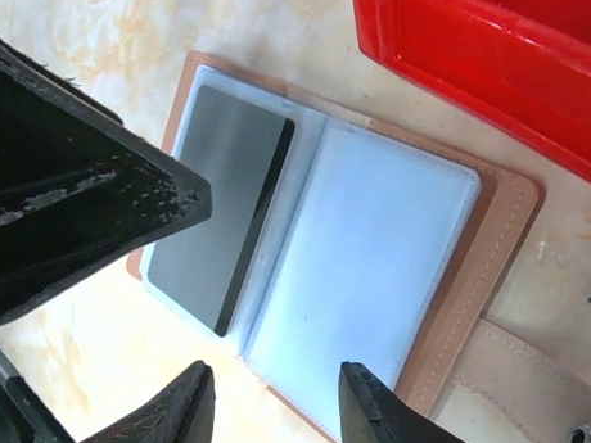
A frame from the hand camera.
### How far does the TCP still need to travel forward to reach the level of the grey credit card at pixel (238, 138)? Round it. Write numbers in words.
Ten centimetres.

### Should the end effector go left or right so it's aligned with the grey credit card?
Left.

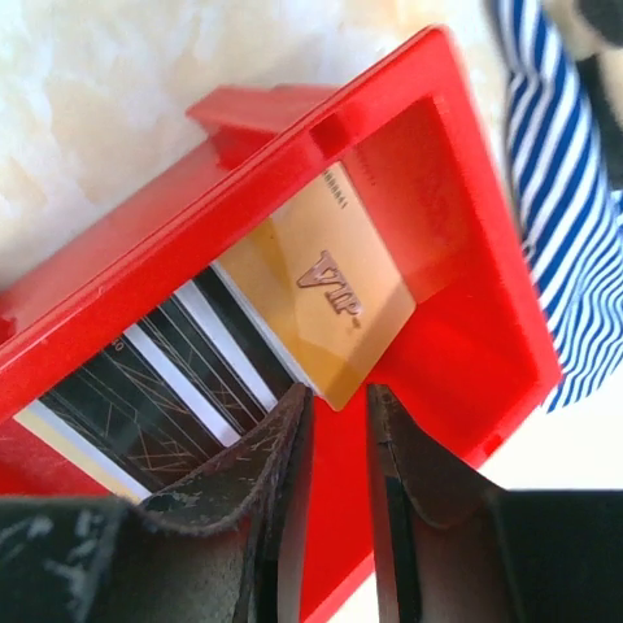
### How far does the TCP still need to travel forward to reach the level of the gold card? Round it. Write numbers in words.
Five centimetres.

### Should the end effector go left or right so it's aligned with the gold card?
Left.

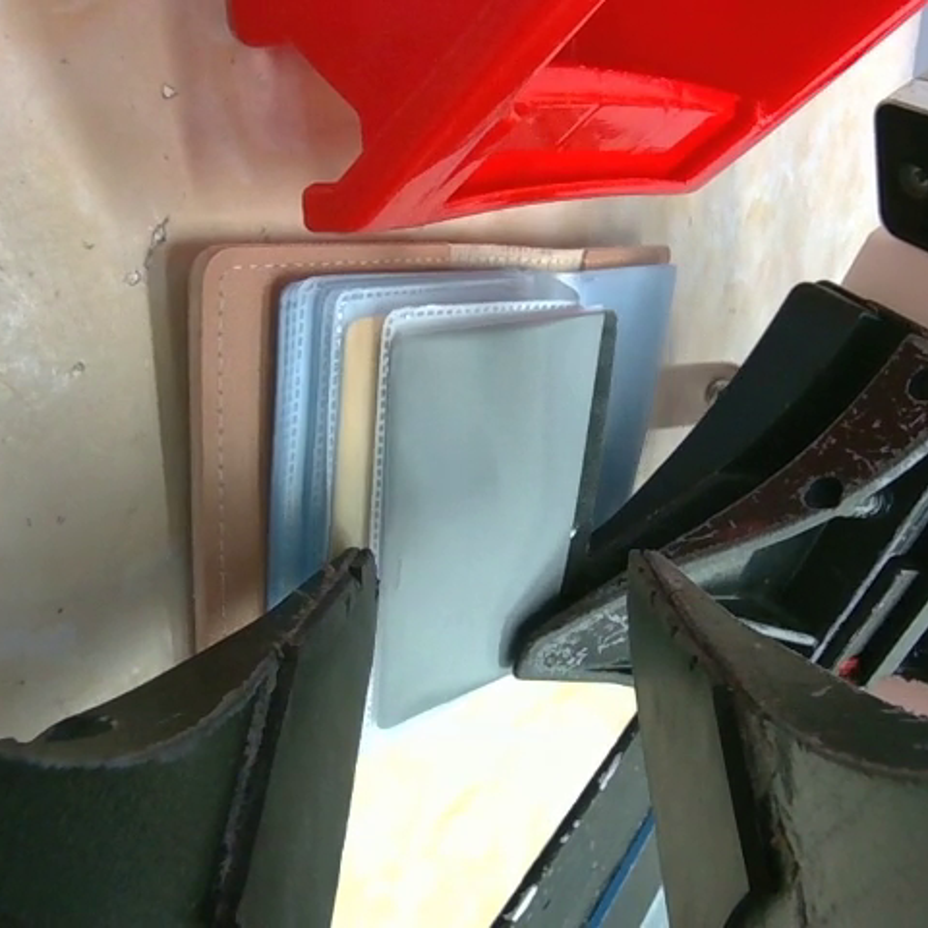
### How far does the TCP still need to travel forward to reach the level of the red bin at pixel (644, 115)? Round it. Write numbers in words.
Five centimetres.

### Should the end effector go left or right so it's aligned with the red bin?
Right.

